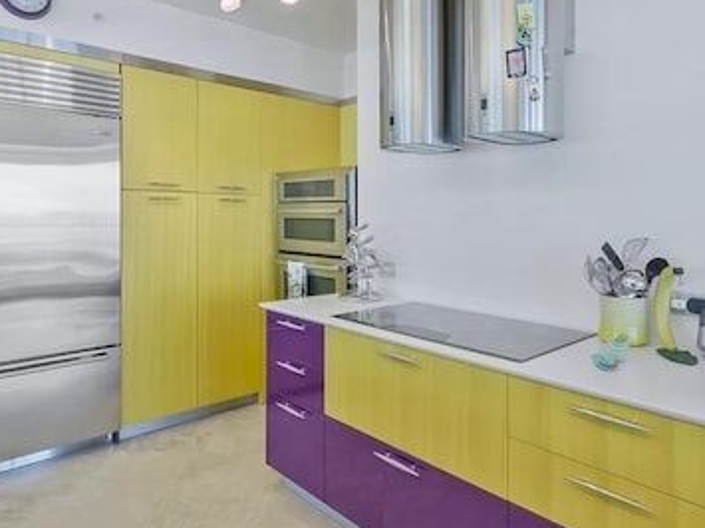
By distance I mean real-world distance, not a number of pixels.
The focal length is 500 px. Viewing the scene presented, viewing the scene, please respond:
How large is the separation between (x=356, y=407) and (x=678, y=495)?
117 cm

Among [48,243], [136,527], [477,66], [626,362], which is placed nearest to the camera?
[626,362]

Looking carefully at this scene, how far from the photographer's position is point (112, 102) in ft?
9.70

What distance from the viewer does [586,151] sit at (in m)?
1.91

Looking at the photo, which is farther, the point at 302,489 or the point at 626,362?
the point at 302,489

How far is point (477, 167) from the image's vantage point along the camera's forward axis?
2309mm

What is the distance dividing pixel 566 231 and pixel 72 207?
2.55 m

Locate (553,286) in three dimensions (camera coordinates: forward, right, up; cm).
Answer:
(206, 85, -9)

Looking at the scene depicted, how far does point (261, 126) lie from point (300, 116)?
37 cm

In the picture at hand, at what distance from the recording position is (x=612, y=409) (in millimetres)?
1294

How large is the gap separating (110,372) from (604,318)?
2.68m

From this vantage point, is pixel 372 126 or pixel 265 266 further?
pixel 265 266

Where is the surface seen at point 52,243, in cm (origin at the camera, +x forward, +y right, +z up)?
(282, -158, 13)

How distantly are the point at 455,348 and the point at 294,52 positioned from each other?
2.90 meters

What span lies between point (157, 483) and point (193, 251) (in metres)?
1.34

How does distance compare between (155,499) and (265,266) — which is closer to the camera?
(155,499)

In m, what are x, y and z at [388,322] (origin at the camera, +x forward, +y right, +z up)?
(2.12, 0.16, -0.23)

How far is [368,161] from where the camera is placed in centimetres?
287

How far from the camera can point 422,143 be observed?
216 centimetres

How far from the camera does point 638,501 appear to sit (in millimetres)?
1261

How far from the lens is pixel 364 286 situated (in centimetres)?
277

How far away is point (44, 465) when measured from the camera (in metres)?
2.95

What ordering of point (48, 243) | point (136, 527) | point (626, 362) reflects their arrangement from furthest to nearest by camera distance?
point (48, 243) → point (136, 527) → point (626, 362)
